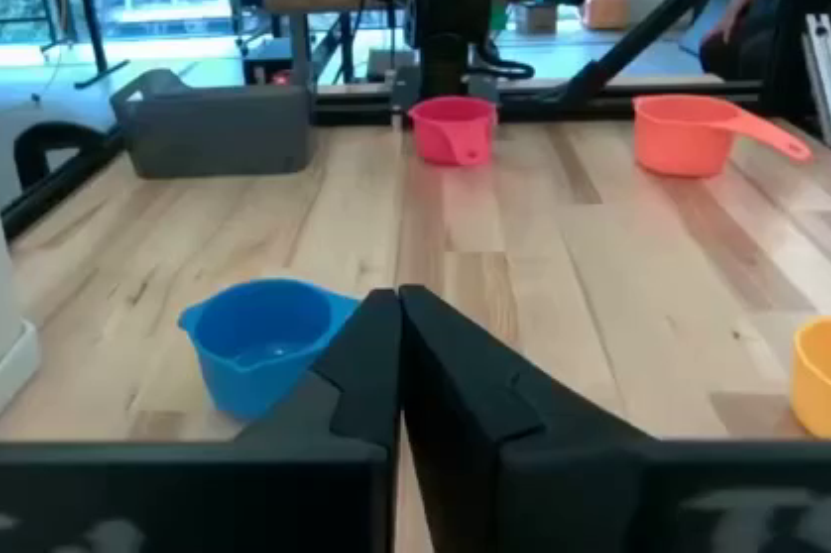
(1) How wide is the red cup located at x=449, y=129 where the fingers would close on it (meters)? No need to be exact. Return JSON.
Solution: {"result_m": 0.08}
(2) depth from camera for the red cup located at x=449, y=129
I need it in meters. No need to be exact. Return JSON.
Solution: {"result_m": 0.61}
